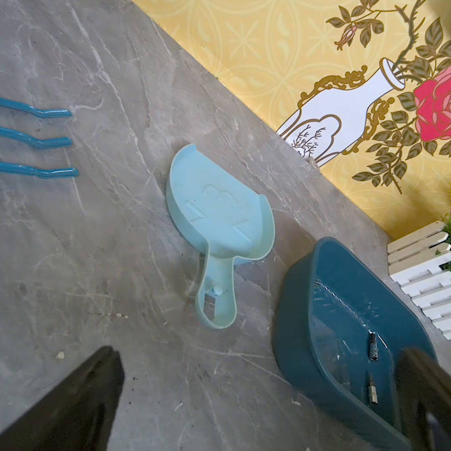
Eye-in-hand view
The left/right displacement of the light blue dustpan relative to the tool tip is 1.5 inches left.
To line the gripper up with the dark teal storage box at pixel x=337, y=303, it needs to move 4.7 inches right.
The depth of the light blue dustpan is 13.6 inches.
Depth-wise, along the approach, the dark teal storage box lies in front of the fingers by 9.6 inches.
